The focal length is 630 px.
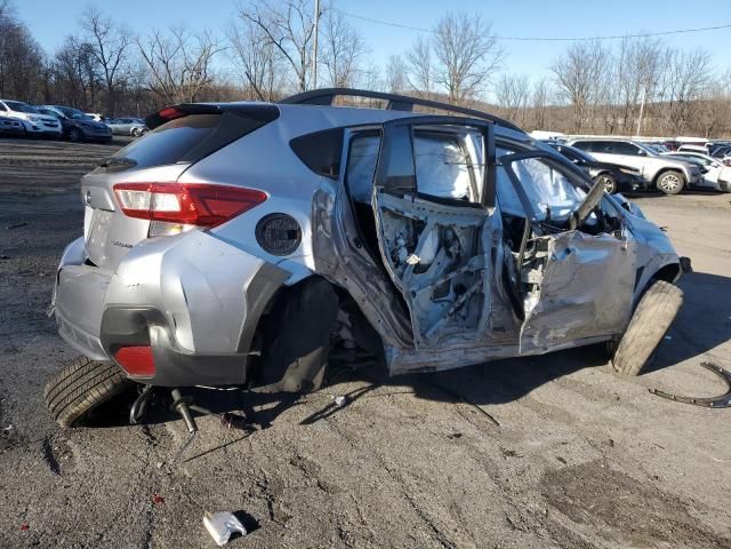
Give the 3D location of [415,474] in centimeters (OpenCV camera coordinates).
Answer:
(25, 100, 318)

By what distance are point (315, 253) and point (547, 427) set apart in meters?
1.85

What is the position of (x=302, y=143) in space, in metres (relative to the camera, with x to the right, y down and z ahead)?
(-0.32, -0.67, 3.23)

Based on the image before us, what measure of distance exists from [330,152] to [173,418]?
1759 millimetres

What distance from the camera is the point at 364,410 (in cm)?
388

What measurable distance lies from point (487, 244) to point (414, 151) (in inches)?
29.8

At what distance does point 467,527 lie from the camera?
2771mm

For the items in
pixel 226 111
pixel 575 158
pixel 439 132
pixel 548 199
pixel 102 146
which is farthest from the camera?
pixel 102 146

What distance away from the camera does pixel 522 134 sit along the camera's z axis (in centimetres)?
448

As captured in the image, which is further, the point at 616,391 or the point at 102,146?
the point at 102,146

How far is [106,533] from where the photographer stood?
259 cm

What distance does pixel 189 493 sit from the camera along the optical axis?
9.53 ft

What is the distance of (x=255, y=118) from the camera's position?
3.24 metres

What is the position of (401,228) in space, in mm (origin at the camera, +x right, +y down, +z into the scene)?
(207, -266, 3627)

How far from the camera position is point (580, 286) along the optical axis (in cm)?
431

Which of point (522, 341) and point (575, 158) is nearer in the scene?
point (522, 341)

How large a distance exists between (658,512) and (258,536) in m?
1.86

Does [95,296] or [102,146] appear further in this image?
[102,146]

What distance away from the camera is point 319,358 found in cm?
318

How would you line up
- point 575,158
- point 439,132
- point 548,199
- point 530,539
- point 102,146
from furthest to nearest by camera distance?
point 102,146
point 575,158
point 548,199
point 439,132
point 530,539

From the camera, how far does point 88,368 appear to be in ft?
11.1

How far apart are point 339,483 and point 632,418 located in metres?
2.08

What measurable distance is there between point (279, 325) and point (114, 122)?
160 feet
